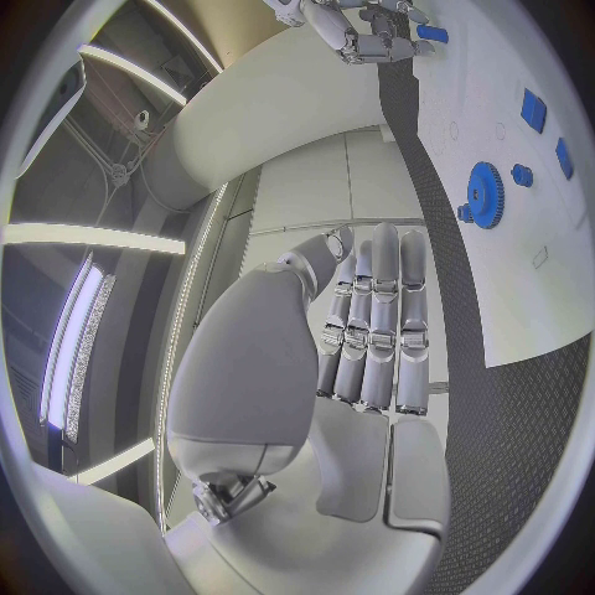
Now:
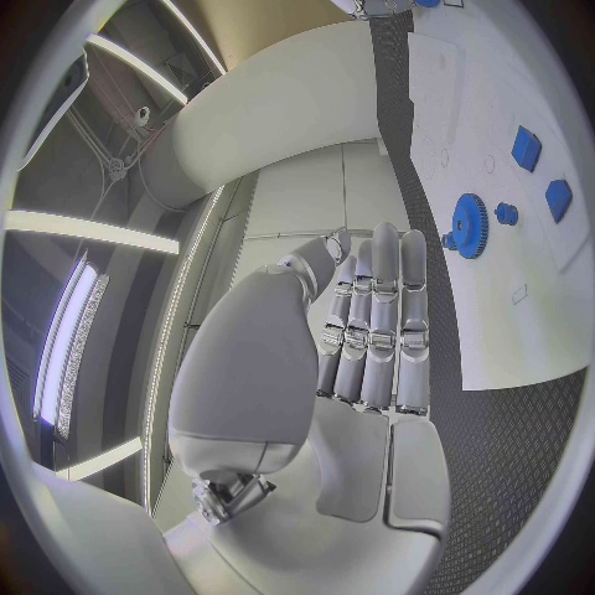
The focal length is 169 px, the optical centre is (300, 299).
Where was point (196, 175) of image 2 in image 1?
[199, 175]
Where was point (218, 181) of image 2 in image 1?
[222, 179]
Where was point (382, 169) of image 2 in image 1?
[386, 155]
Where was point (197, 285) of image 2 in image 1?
[205, 284]
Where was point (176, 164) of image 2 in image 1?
[178, 165]
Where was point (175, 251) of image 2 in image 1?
[181, 251]
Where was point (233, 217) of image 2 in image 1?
[238, 215]
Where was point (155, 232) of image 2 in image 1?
[161, 234]
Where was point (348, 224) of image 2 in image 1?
[355, 214]
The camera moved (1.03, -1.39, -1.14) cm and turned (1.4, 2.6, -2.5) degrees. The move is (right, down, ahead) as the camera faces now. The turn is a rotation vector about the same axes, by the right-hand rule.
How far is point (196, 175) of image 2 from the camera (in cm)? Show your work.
In image 1: (199, 175)
Lens distortion: too large to triangulate
Depth: about 123.8 cm
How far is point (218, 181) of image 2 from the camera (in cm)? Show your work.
In image 1: (222, 179)
Lens distortion: too large to triangulate
Depth: about 138.3 cm
